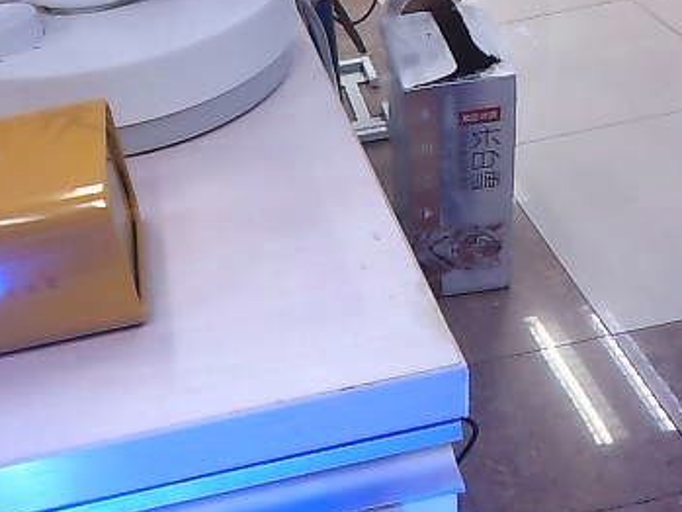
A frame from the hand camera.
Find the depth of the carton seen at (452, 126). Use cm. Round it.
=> ~131 cm
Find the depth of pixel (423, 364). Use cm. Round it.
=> ~30 cm
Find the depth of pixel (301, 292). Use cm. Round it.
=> ~34 cm
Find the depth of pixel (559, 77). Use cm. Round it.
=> ~210 cm
